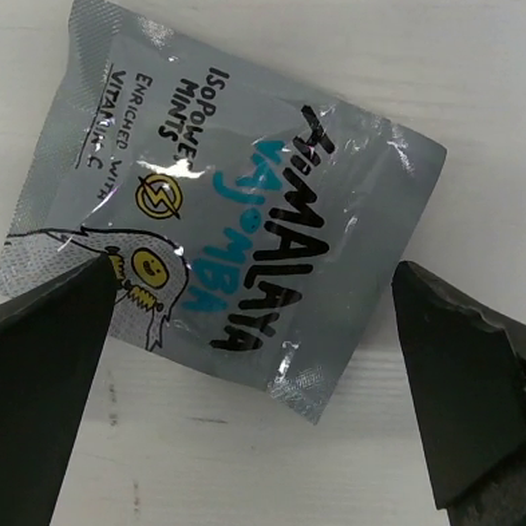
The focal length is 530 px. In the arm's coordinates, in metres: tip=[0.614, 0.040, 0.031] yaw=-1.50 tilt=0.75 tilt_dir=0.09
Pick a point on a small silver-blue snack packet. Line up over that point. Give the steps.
Small silver-blue snack packet: at (221, 228)
Spot straight below the gripper: (252, 273)
Offset right in the image ≈ -0.008 m
Offset up in the image ≈ 0.014 m
Image right, in the arm's axes = (cos(yaw), sin(yaw)) = (cos(-1.50), sin(-1.50)) = (0.071, -0.997)
Image up, in the arm's axes = (-sin(yaw), cos(yaw)) = (0.997, 0.071)
Move = offset right × image right + offset up × image up = -0.008 × (0.071, -0.997) + 0.014 × (0.997, 0.071) = (0.013, 0.009) m
New position = tip + move = (0.614, 0.040) + (0.013, 0.009) = (0.627, 0.049) m
Distance to move = √(0.013² + 0.009²) = 0.016 m
Lined up before moving (within 0.02 m)? 0.016 < 0.02, so yes
